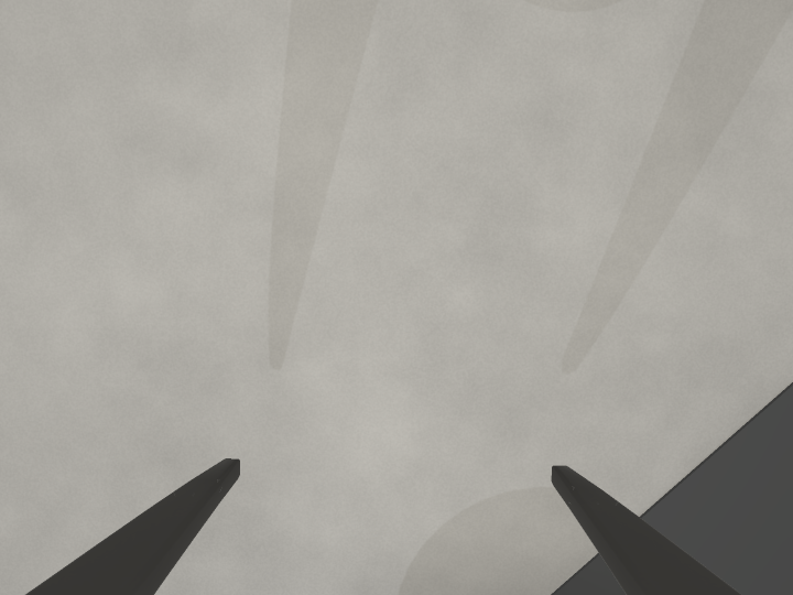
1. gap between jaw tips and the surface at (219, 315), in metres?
approximately 0.072 m
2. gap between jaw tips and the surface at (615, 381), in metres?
approximately 0.075 m
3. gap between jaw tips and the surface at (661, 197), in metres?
approximately 0.113 m
